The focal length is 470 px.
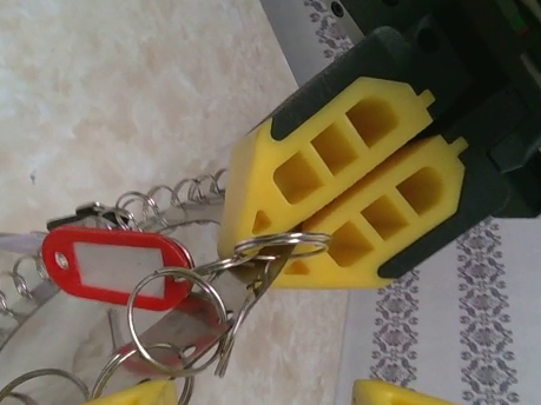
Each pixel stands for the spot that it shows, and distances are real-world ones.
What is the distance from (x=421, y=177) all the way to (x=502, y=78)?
30mm

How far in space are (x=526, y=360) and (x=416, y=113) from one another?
25.66 inches

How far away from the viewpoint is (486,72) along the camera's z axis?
0.117m

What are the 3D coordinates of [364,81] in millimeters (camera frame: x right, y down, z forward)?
(22, -29, 112)

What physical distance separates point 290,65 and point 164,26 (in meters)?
0.357

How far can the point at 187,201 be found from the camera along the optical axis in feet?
1.341

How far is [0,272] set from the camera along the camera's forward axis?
0.250 metres

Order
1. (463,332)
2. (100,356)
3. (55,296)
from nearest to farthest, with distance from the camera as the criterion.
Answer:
(55,296), (100,356), (463,332)

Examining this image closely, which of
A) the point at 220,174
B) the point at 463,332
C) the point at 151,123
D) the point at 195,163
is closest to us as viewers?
the point at 151,123

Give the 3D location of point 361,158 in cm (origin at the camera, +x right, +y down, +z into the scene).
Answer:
(2.2, -1.1, 11.5)

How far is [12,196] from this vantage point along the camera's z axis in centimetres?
26.5

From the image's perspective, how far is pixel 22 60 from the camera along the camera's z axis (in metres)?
0.286

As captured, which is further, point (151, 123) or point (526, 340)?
point (526, 340)

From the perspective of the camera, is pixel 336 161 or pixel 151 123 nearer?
pixel 336 161

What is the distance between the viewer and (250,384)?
1.514 ft

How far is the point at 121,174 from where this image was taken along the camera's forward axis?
34.7 centimetres

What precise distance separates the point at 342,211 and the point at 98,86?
0.278 m

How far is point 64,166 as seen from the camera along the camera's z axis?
0.988 feet

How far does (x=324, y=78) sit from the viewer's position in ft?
0.366

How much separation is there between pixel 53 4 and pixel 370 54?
0.283m

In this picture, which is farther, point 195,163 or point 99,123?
point 195,163

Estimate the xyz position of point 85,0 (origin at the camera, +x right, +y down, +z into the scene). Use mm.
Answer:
(-135, -147, 342)

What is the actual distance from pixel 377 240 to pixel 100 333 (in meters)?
0.246
